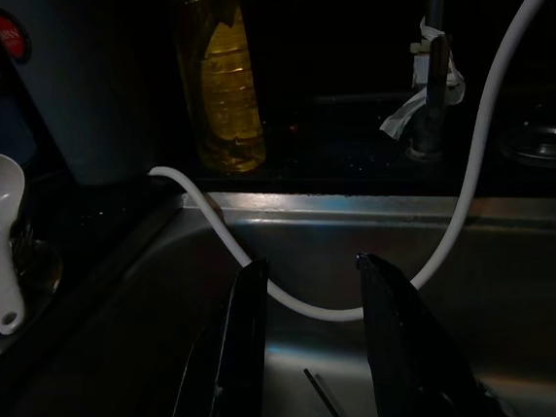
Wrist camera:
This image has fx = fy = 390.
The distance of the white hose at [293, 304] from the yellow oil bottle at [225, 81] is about 22.5 centimetres.
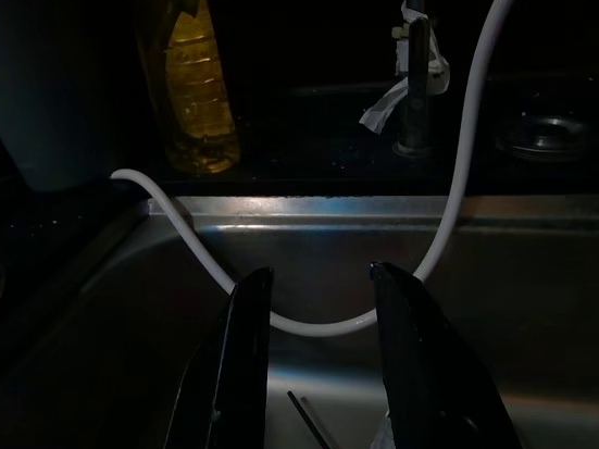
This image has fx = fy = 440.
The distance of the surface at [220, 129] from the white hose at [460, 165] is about 21.3 centimetres.
